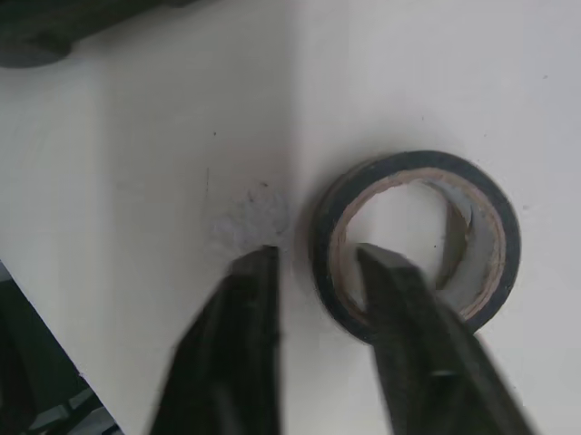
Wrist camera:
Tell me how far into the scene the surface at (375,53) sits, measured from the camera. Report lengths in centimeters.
Roughly 9.8 cm.

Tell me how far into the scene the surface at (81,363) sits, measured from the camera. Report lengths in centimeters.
Roughly 10.8 cm.

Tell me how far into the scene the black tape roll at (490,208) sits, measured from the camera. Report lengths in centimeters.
Roughly 9.2 cm.

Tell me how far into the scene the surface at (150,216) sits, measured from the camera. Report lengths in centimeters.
Roughly 10.1 cm.

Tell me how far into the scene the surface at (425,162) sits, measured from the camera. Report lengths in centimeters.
Roughly 8.9 cm.

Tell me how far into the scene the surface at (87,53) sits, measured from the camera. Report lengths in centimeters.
Roughly 9.4 cm.

